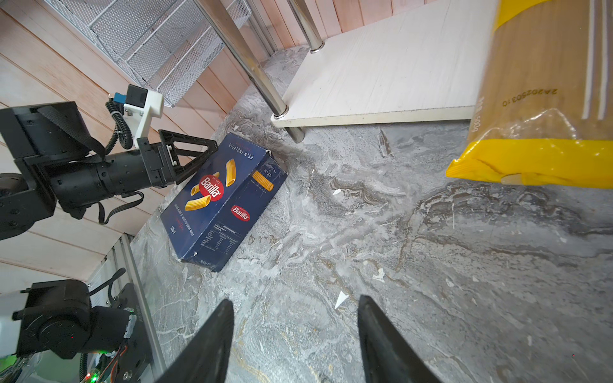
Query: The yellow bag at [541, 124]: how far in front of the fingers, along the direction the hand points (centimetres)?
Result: 7.1 cm.
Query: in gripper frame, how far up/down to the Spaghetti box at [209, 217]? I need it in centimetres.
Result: 9.1 cm down.
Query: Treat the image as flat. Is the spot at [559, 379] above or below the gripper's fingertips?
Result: Below.
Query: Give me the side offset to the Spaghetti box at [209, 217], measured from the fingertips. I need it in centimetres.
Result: 11.7 cm left.
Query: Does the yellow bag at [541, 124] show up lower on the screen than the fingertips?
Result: No.
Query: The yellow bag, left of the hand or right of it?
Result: Right.
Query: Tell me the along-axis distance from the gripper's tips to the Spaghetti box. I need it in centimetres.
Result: 20.3 cm.
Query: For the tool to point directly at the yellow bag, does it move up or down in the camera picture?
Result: Up.
